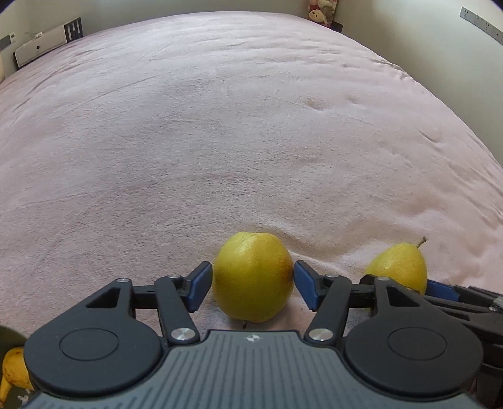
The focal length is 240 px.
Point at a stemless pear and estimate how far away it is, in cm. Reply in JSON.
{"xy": [252, 278], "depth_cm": 14.0}
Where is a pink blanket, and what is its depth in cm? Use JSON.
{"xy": [239, 131], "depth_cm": 30.3}
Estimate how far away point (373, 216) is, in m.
0.241
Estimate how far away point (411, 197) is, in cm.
26.4
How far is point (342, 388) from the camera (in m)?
0.040
